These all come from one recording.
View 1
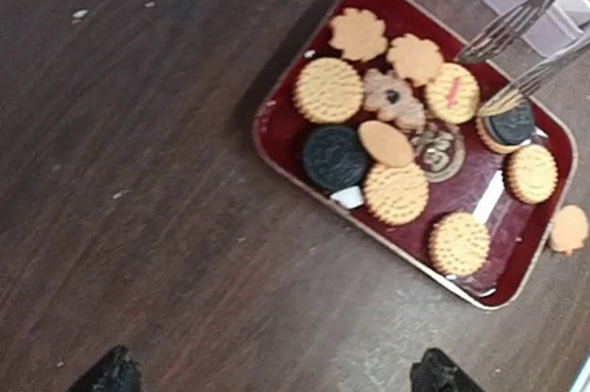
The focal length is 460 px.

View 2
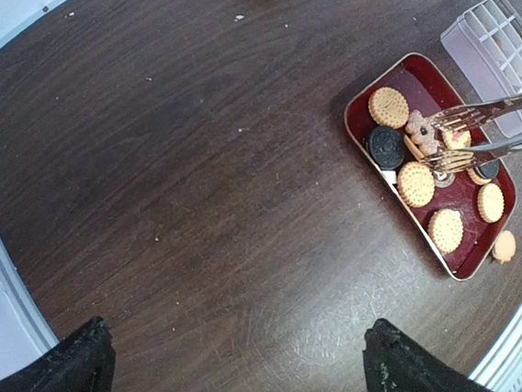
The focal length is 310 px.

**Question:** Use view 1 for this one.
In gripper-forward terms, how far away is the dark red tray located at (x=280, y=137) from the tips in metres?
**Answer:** roughly 0.227 meters

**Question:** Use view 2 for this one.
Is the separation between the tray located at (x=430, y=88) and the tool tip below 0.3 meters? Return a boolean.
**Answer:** false

